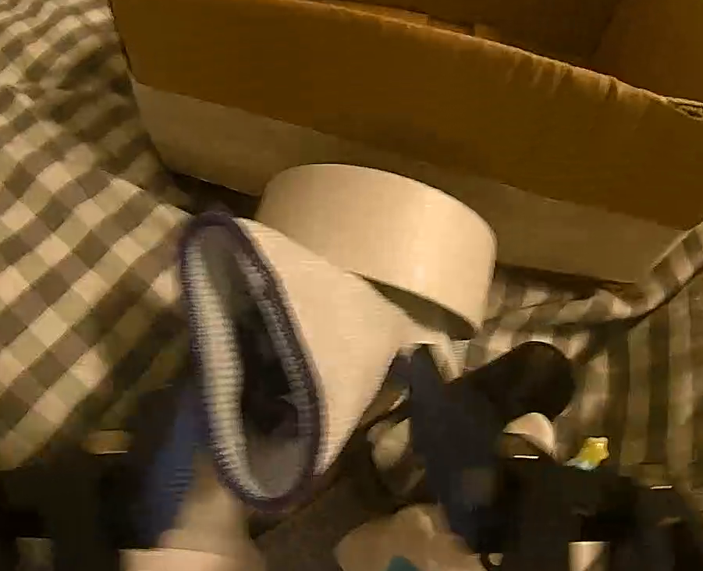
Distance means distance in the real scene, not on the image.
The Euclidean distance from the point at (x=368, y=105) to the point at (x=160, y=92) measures 3.0 in.
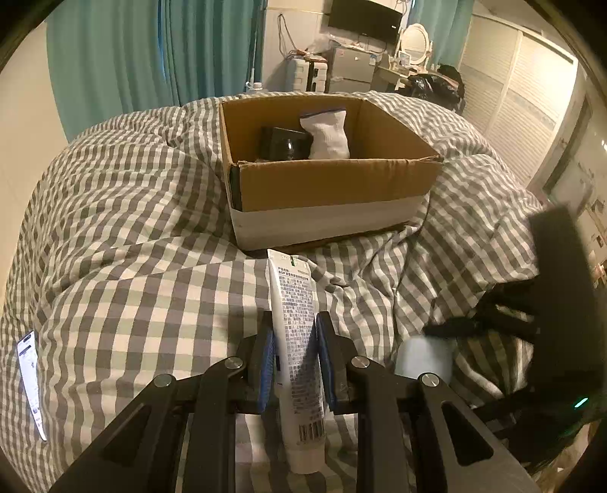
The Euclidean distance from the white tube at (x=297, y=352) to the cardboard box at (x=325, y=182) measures 5.0 in.
